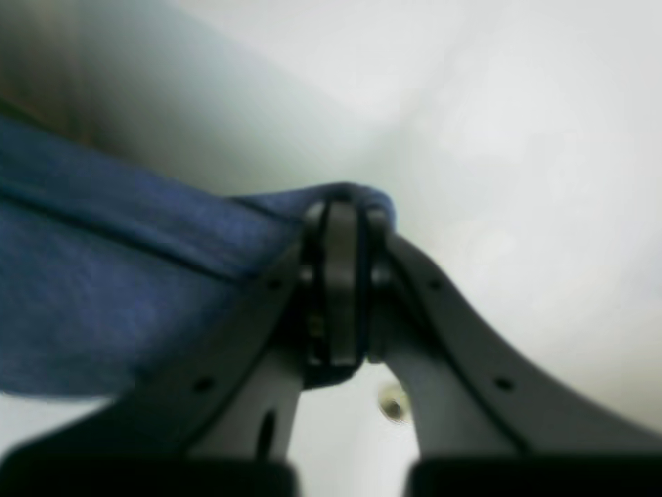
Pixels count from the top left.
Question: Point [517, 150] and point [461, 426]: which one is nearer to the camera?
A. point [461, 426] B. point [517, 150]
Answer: A

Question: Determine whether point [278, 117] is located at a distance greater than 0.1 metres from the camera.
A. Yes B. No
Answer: A

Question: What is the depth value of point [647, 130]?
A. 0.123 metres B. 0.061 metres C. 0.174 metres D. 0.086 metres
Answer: C

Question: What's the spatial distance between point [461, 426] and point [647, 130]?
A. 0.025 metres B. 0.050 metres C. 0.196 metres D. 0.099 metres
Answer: C

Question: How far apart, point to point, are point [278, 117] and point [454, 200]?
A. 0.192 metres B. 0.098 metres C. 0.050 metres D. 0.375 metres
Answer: B

